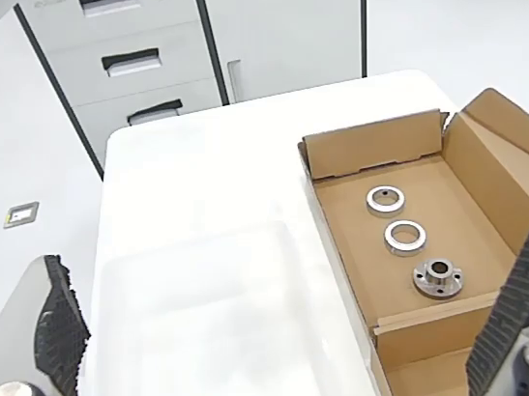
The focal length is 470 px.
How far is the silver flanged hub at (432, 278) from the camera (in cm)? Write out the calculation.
Real size ≈ 5.6 cm
Edges: (413, 278), (462, 278)
Apparent size = 462 - 413 = 49 px
Depth = focal length · real size / apparent size = 470 · 5.6 / 49 = 53.7 cm
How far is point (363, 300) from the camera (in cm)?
52.5
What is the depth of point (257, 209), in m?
0.650
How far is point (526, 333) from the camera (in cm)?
8.0
